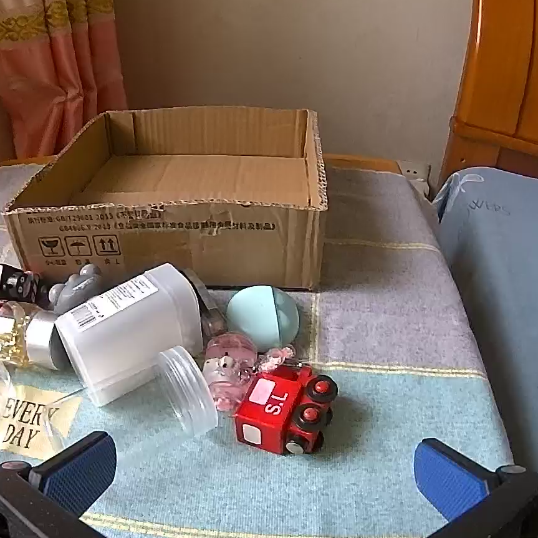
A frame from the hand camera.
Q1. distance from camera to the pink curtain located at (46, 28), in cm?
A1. 60.1 cm

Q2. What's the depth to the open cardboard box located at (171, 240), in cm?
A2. 33.6 cm

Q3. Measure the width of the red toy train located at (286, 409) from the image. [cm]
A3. 5.1 cm

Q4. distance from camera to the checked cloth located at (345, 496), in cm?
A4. 25.2 cm

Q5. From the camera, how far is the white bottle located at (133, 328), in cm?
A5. 26.5 cm

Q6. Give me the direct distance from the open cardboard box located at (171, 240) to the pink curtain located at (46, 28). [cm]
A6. 59.9 cm

